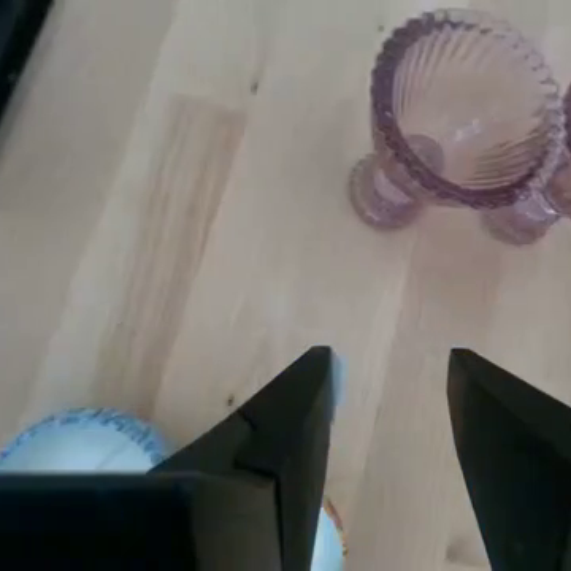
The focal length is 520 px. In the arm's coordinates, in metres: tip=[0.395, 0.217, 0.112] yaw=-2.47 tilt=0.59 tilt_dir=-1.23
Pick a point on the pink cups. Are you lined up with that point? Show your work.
Pink cups: pixel (460, 108)
Going straight down, the gripper lands at: (312, 380)
Error right in the picture ≈ 0.037 m
Error up in the picture ≈ 0.091 m
Picture right, in the arm's axes = (cos(yaw), sin(yaw)) = (cos(-2.47), sin(-2.47)) = (-0.783, -0.622)
Picture up, in the arm's axes = (-sin(yaw), cos(yaw)) = (0.622, -0.783)
Move = error right * picture right + error up * picture up = 0.037 * (-0.783, -0.622) + 0.091 * (0.622, -0.783) = (0.028, -0.094) m
New position = tip + move = (0.395, 0.217) + (0.028, -0.094) = (0.423, 0.123) m
Length of the move = sqrt(0.028^2 + (-0.094)^2) = 0.098 m
Lined up (within 0.02 m)? 0.098 >= 0.02, so no
